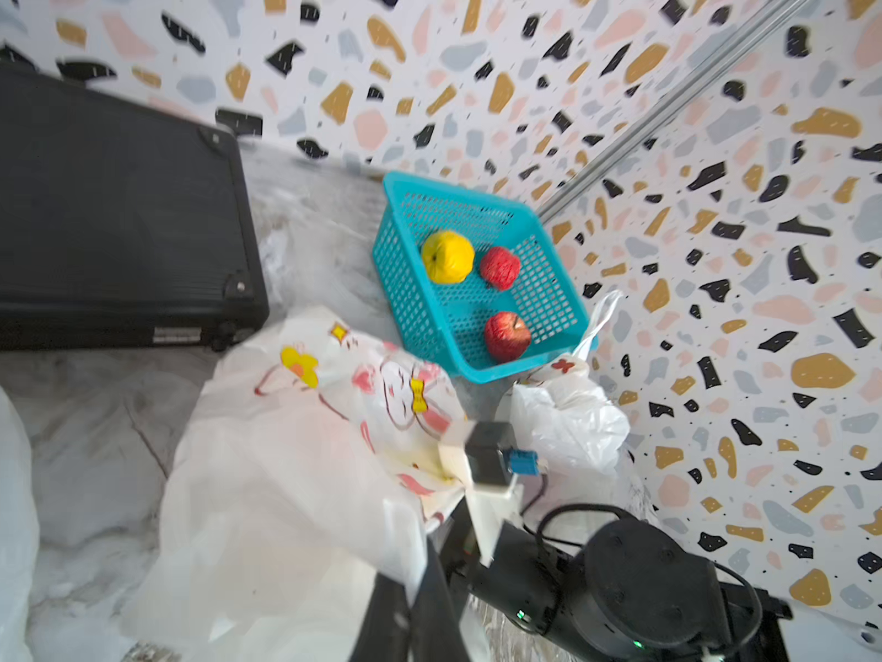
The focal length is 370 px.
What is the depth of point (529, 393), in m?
0.43
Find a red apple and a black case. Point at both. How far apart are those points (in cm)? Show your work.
Red apple: pixel (505, 327), depth ≈ 54.1 cm
Black case: pixel (72, 228), depth ≈ 25.7 cm
Difference across the image ≈ 37.4 cm
Depth difference = 54.1 - 25.7 = 28.4 cm
Distance = √(difference across the image² + depth difference²) = √(37.4² + 28.4²) = 47.0 cm
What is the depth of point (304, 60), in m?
0.41
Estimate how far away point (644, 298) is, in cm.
73.4
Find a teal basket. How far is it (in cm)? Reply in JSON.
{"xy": [436, 343], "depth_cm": 40.5}
